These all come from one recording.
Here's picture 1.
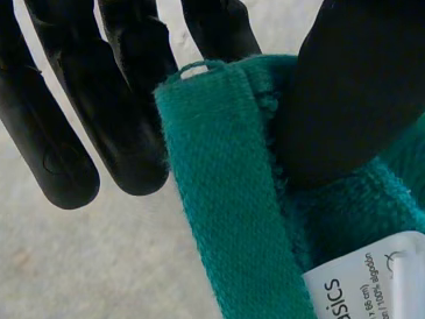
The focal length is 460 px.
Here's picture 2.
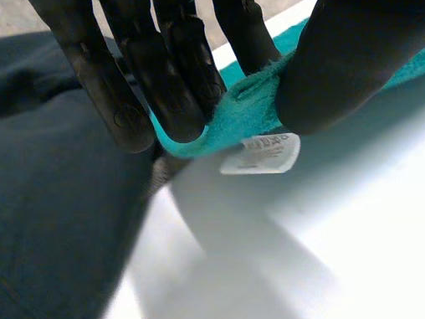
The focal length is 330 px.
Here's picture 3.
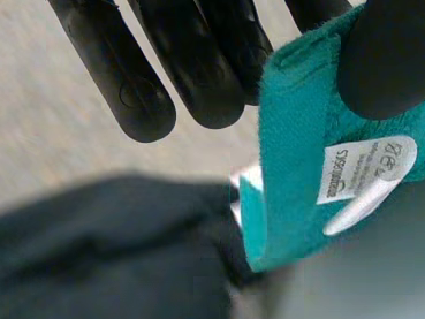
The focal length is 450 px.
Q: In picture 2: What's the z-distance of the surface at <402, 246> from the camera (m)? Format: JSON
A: {"answer_m": 0.160}
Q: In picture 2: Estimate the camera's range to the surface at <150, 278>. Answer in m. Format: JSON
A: {"answer_m": 0.209}
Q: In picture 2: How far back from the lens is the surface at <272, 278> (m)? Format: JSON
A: {"answer_m": 0.175}
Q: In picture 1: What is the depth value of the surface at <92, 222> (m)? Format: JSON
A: {"answer_m": 0.718}
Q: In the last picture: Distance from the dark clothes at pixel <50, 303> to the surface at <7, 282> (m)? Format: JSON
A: {"answer_m": 0.047}
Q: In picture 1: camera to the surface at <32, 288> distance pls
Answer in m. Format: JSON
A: {"answer_m": 0.677}
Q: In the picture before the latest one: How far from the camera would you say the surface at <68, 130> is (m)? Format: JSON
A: {"answer_m": 0.243}
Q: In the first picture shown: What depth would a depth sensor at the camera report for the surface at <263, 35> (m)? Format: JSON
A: {"answer_m": 0.878}
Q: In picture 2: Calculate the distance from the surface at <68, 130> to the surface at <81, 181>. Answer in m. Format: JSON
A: {"answer_m": 0.047}
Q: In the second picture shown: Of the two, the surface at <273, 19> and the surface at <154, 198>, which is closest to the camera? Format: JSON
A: {"answer": "surface at <154, 198>"}
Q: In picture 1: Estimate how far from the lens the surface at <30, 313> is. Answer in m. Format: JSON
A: {"answer_m": 0.669}
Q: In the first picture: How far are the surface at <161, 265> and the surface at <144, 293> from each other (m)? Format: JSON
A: {"answer_m": 0.052}
